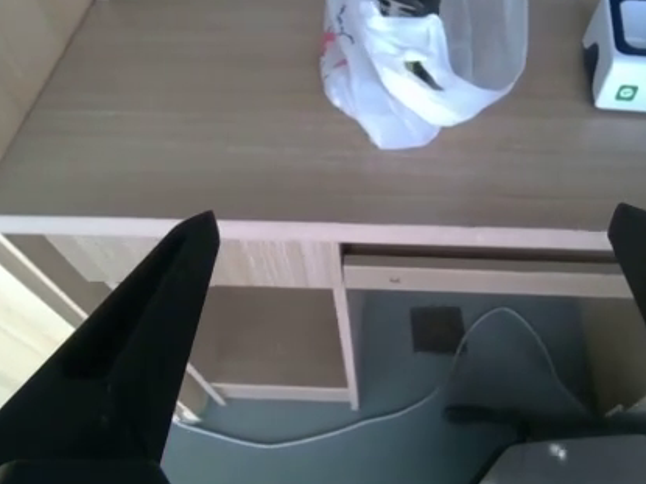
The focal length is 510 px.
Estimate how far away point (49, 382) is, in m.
0.08
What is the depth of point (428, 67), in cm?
39.7
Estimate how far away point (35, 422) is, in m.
0.07
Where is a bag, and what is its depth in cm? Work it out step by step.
Location: (466, 42)
Endpoints: (323, 53), (525, 53)
Apparent size = 525 - 323 = 202 px
Physical size: about 19.7 cm
Distance = focal length * physical size / apparent size = 510 * 19.7 / 202 = 49.7 cm
